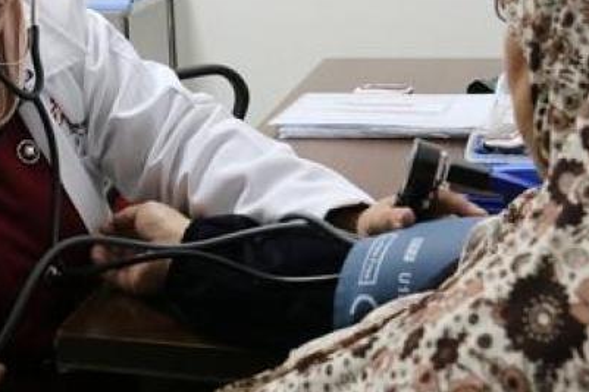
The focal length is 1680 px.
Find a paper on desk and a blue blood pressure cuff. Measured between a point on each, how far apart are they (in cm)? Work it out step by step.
Paper on desk: at (382, 116), depth ≈ 219.6 cm
Blue blood pressure cuff: at (398, 265), depth ≈ 151.4 cm
Gap across the image ≈ 14.9 cm
Depth gap = 219.6 - 151.4 = 68.2 cm
Total distance = sqrt(gap across the image^2 + depth gap^2) = sqrt(14.9^2 + 68.2^2) = 69.8 cm
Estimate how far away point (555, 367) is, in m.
1.172
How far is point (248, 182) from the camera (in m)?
1.872
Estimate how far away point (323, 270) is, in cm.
159.3
